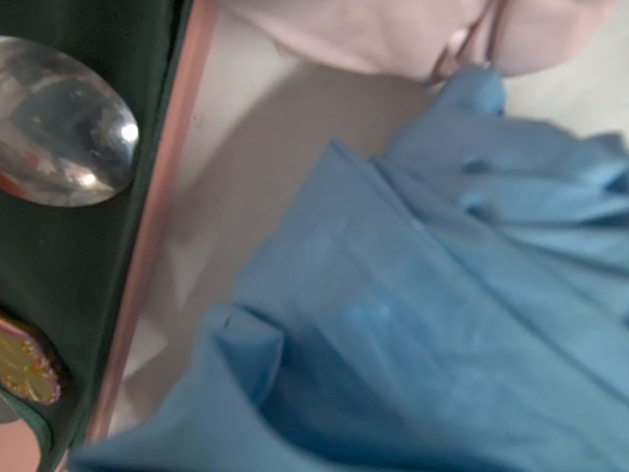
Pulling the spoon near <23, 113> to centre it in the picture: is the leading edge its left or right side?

right

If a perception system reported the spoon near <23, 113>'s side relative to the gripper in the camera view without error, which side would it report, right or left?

left

